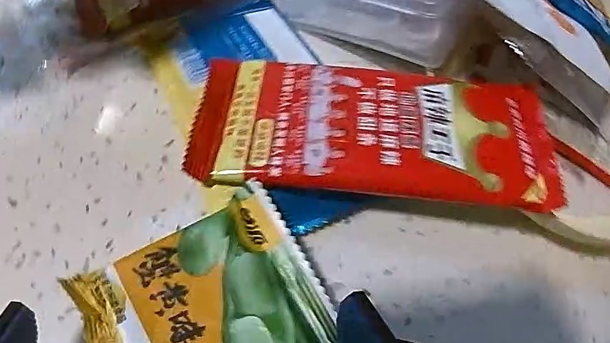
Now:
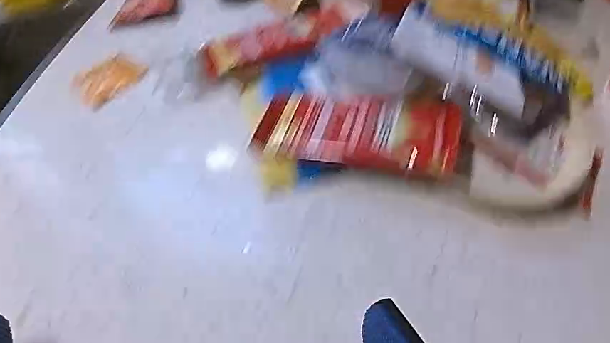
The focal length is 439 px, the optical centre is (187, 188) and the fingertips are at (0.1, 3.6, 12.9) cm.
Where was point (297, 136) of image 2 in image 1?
[276, 145]
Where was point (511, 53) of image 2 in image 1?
[579, 4]
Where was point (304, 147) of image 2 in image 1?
[297, 165]
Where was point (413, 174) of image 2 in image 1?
[499, 205]
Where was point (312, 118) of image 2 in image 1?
[295, 109]
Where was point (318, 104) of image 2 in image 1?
[300, 84]
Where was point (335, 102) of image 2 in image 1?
[331, 79]
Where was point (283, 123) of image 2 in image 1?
[242, 118]
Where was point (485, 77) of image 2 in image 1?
[570, 38]
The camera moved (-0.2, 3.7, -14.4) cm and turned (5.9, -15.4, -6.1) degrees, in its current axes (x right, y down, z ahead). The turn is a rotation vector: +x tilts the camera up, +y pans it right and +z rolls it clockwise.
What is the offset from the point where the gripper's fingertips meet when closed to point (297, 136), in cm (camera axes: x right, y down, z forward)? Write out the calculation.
Match in image 1: (276, 145)
Lens distortion: small
With the camera's turn undone = (276, 145) rotated by (-5.9, 15.4, 6.1) degrees = (411, 206)
Shift in x = 411 - 297 = 114 px
Pixels from centre = 411 - 187 = 224 px
Depth = (focal length × move right - pixels from centre × move ahead) / shift = (439 × (-0.2) - 224 × (-14.4)) / 114 = (-87.8 - (-3225.6)) / 114 = 3137.8 / 114 = 27.5 cm
Right of the camera ≈ 7.1 cm
Down from the camera ≈ -3.3 cm
From the fingertips = (right, down, depth) - fingertips = (7.1, -3.3, 27.5) - (0.1, 3.6, 12.9) = (7.0, -6.9, 14.6) cm
Between the fingers? no
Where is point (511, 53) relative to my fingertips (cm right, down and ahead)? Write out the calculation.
Match in image 1: (579, 4)
Lens distortion: too large to triangulate
Estimated depth ≈ 22.2 cm
Right of the camera ≈ 21.5 cm
Down from the camera ≈ -9.0 cm
From the fingertips = (right, down, depth) - fingertips = (21.5, -9.0, 22.2) - (0.1, 3.6, 12.9) = (21.4, -12.6, 9.3) cm
Between the fingers? no
